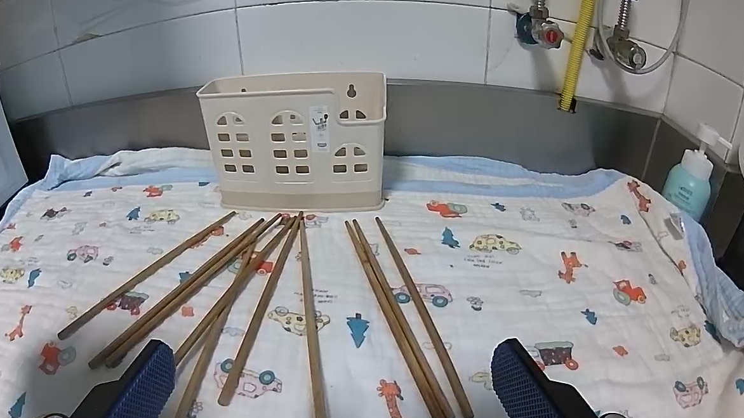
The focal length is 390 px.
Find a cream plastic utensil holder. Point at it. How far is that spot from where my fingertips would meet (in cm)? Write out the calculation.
Where the fingertips would meet: at (332, 341), depth ~ 12.9 cm
Cream plastic utensil holder: at (293, 141), depth ~ 39.2 cm
Forward = object depth - fingertip depth = 39.2 - 12.9 = 26.3 cm
Right of the fingertips ~ -3.8 cm
Down from the fingertips ~ -13.1 cm
Total distance = sqrt(forward**2 + right**2 + down**2) = sqrt(26.3**2 + (-3.8)**2 + (-13.1)**2) = 29.6 cm
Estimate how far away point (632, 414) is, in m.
0.21
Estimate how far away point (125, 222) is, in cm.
44.2
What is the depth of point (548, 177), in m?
0.49
